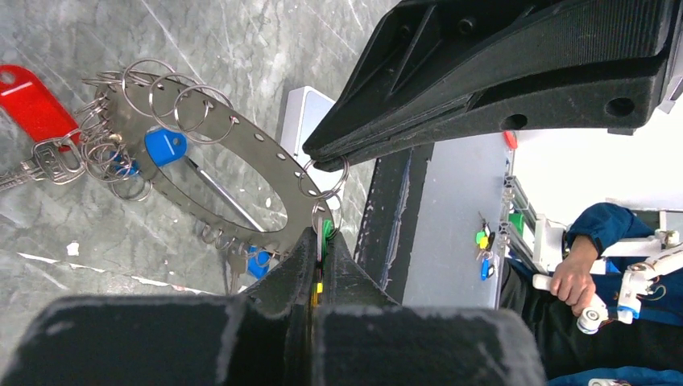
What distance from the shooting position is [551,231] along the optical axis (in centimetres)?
102.3

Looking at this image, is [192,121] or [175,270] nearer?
[192,121]

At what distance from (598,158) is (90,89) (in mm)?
1919

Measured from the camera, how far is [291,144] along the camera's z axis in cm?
30.5

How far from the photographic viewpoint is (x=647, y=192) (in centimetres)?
168.9

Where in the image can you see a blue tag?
(165, 147)

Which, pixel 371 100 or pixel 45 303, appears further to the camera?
pixel 45 303

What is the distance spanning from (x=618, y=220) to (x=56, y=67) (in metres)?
1.240

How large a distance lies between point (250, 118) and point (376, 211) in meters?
0.201

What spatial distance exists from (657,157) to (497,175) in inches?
46.66

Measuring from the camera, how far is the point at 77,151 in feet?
0.638

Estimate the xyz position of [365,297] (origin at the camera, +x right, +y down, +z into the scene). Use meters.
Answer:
(0.006, 0.023, 0.079)

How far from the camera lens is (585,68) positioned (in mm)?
116

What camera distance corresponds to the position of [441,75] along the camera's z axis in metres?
0.123

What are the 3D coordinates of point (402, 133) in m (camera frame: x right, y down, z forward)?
(0.024, -0.024, 0.135)

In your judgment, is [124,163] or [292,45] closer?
[124,163]

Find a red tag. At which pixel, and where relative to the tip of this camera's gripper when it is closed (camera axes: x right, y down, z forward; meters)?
(27,100), offset (-0.153, -0.065, 0.025)

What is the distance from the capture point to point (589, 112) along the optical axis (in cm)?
12.2

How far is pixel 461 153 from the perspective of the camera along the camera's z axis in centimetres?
63.4
